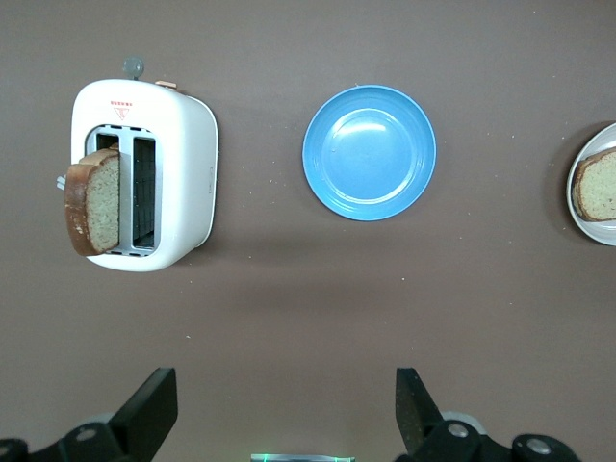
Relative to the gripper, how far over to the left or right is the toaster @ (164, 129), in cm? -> left: 15.5
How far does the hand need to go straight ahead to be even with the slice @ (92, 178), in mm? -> 213
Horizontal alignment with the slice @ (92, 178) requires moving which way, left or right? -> left
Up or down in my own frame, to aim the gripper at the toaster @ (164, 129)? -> up
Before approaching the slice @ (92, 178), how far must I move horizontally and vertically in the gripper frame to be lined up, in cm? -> left: 20.7, up: 10.0
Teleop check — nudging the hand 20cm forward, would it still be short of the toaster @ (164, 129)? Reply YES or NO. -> YES
